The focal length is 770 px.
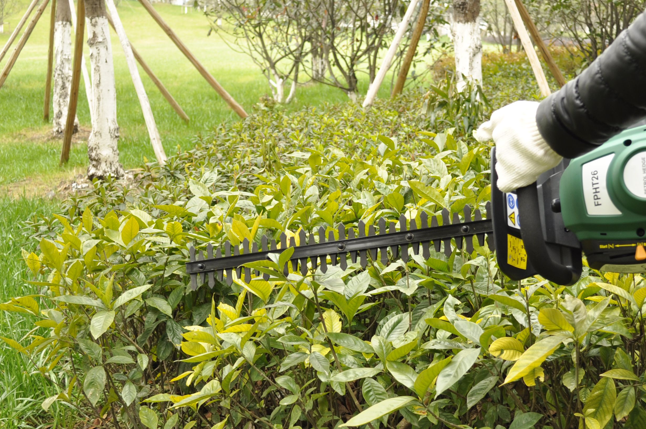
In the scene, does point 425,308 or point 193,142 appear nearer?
point 425,308

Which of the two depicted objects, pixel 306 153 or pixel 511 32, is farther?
pixel 511 32

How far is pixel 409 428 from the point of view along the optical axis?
197 cm

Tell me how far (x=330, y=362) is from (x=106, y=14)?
213 inches

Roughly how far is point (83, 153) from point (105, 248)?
672cm

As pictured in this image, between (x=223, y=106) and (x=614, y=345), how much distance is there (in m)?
10.6

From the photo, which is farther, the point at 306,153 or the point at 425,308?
the point at 306,153

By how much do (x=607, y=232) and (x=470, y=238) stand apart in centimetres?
72

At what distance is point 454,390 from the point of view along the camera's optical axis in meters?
1.68

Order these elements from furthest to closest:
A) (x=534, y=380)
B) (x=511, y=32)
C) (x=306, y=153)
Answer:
(x=511, y=32), (x=306, y=153), (x=534, y=380)

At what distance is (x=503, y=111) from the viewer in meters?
1.36

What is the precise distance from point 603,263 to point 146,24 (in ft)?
173

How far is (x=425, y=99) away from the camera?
4.81 meters

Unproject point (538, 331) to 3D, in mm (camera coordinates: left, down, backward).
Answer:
(-463, 250, -1597)

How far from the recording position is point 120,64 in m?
24.9

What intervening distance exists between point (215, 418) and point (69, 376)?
0.87 metres

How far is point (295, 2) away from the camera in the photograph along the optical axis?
10.7 metres

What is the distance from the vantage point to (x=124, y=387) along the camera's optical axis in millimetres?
2257

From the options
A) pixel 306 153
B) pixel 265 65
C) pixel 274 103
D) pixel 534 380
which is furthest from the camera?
pixel 265 65

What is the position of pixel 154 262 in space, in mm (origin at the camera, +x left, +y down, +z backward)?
(496, 145, -2325)

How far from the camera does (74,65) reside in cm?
680

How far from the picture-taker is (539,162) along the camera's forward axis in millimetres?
1285

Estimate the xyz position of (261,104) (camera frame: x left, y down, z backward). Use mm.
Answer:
(429, -791, -5621)
